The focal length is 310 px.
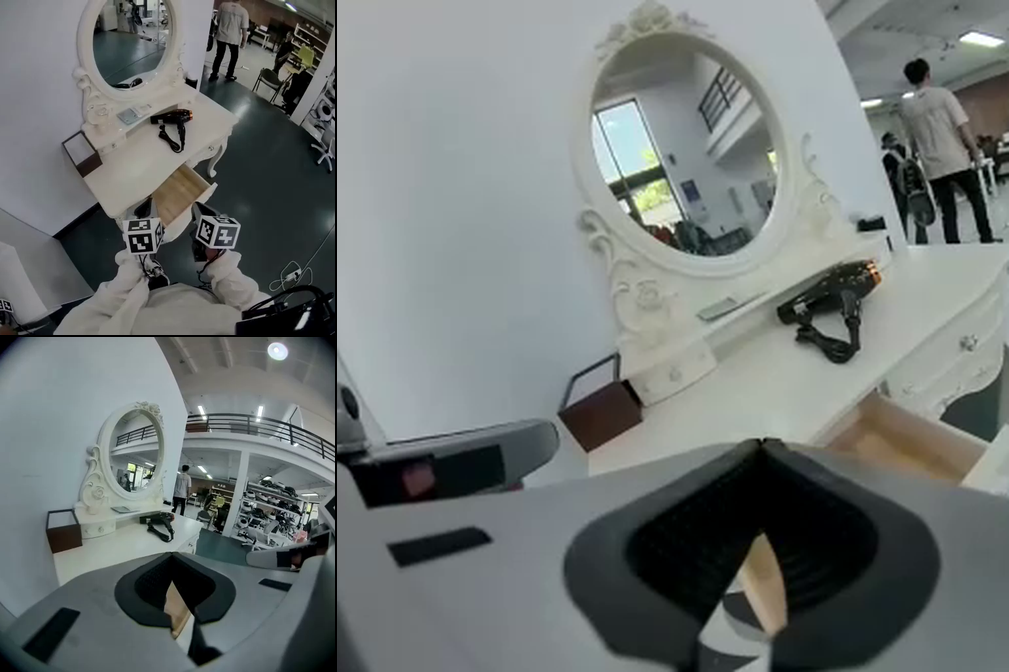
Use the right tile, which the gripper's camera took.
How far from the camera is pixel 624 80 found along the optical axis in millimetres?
590

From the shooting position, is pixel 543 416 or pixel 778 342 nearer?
pixel 778 342

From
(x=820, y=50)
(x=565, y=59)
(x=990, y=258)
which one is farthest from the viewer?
(x=820, y=50)

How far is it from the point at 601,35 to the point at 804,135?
0.568 m

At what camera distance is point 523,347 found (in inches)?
27.61

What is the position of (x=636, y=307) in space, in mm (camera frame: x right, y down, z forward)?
(-81, -61, 692)

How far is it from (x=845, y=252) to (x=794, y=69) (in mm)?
566

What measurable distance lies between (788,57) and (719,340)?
82.0cm

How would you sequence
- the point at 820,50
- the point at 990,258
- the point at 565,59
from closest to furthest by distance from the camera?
the point at 990,258
the point at 565,59
the point at 820,50

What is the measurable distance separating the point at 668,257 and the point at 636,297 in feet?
0.372

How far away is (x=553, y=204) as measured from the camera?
0.650 metres

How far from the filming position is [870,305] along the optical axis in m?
0.531

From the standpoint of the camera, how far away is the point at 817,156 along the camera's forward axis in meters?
0.675

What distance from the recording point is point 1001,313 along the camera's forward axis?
1.296 ft

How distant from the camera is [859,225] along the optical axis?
73.3 cm

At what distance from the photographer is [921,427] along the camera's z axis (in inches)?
12.66

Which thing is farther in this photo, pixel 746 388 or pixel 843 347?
pixel 746 388

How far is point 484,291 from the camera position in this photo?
661mm

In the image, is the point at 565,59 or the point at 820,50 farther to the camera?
the point at 820,50

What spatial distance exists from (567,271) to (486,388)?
0.326 meters

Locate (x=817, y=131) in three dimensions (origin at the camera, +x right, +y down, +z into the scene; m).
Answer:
(0.374, -0.574, 0.670)

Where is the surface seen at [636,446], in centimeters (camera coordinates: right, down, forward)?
(-6.6, 18.7, 53.7)

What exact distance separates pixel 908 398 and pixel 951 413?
0.900 meters
